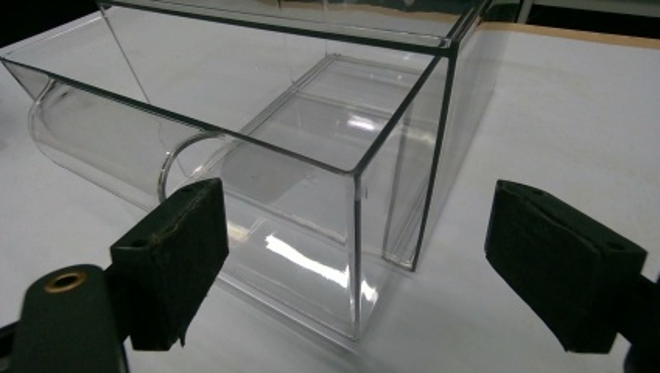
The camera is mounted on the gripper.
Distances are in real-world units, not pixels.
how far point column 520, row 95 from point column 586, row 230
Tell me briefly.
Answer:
It comes to 22.8 cm.
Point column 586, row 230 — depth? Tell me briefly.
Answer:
I'd estimate 6.9 cm.
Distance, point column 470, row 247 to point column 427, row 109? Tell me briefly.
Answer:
approx 10.2 cm
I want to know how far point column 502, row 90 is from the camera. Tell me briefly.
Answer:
The depth is 26.5 cm.
